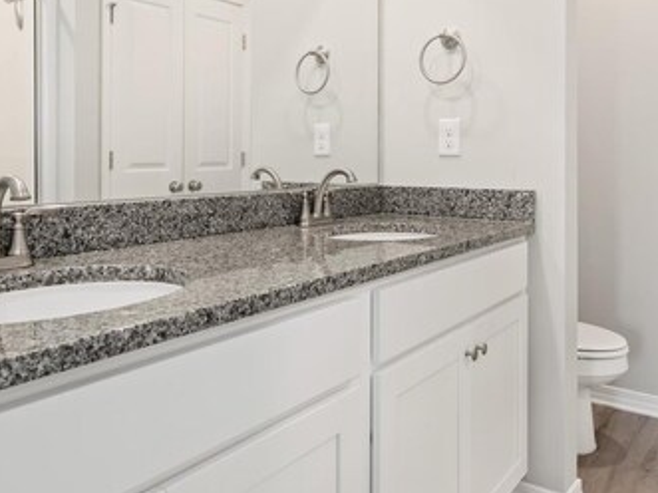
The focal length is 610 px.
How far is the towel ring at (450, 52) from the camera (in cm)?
197.7
